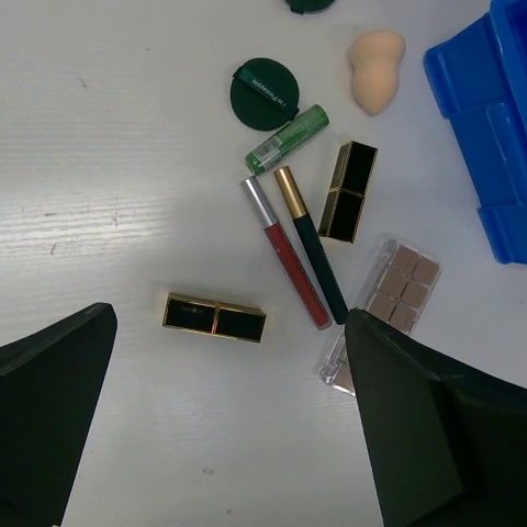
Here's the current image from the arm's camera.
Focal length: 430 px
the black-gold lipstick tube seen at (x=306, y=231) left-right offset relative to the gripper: 2.0 in right
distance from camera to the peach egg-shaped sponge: 11.9 in
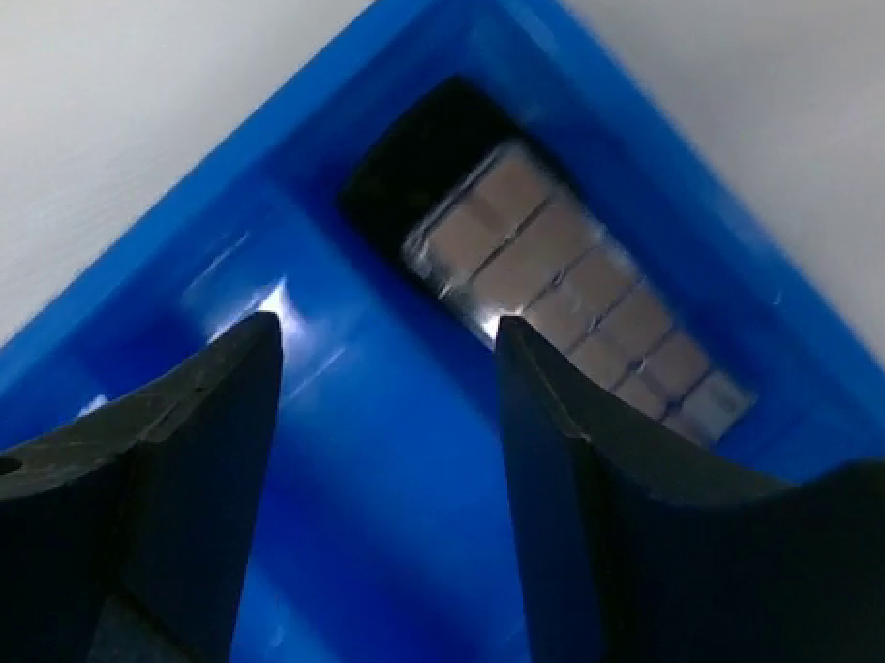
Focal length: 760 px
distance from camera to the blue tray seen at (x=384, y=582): 11.2 in
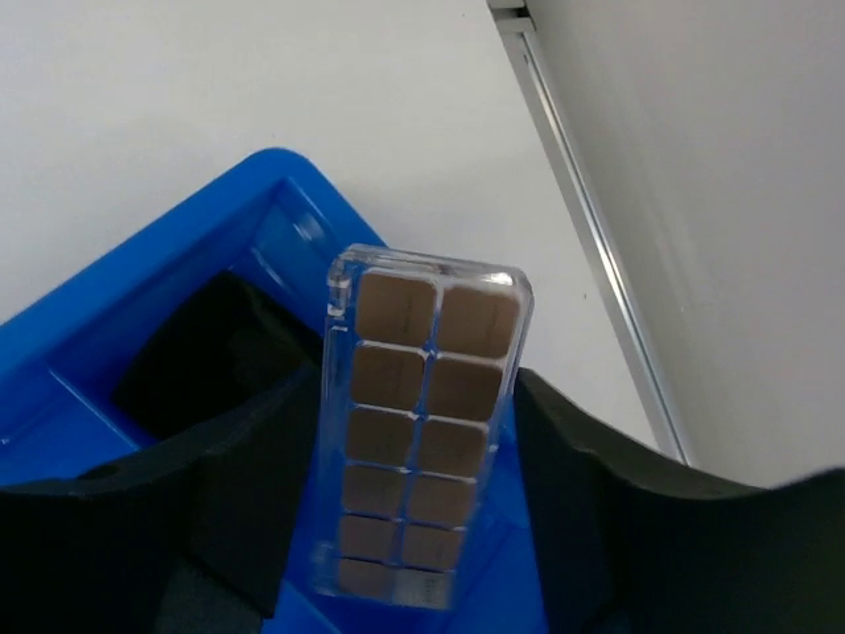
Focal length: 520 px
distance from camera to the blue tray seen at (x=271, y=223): 7.1 in
